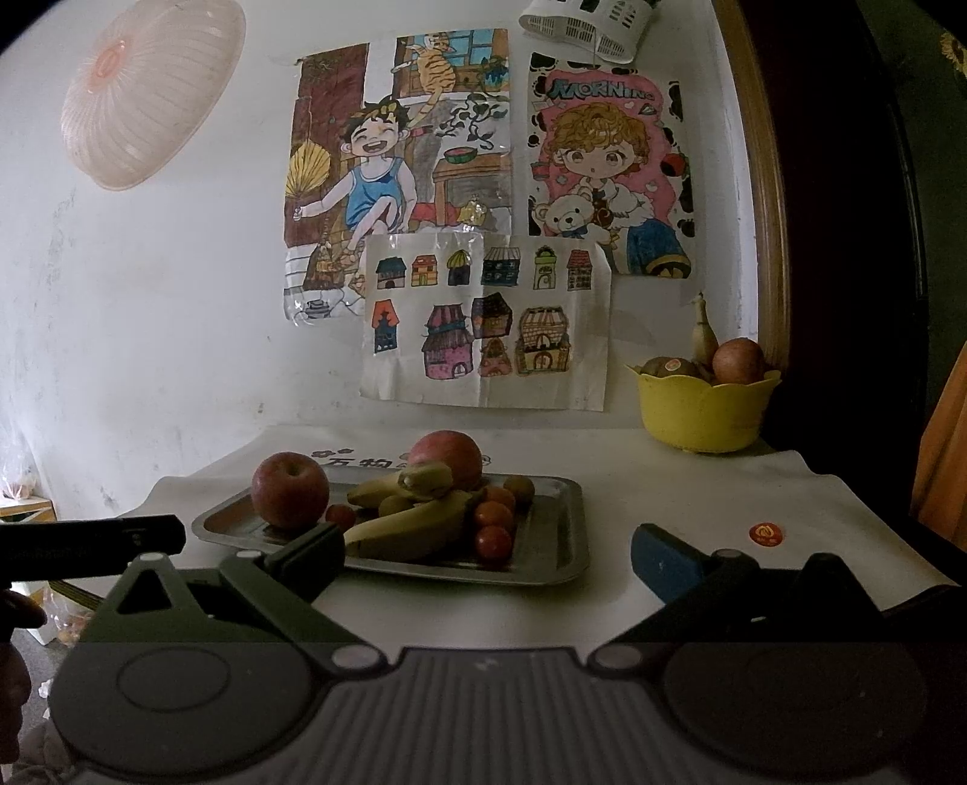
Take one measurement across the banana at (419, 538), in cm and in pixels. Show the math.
Real size ≈ 3.3 cm
Edge pixels: (409, 510), (425, 555)
Size in pixels = sqrt((425 - 409)^2 + (555 - 510)^2) = 48 px
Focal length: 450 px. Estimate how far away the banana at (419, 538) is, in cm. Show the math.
Distance from the camera = focal length * real size / size in pixels = 450 * 3.3 / 48 = 30.9 cm
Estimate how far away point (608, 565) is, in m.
0.284
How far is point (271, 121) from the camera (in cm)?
60.5
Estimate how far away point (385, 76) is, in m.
0.579
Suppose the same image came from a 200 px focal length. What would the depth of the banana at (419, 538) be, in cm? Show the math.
Distance from the camera = focal length * real size / size in pixels = 200 * 3.3 / 48 = 13.8 cm
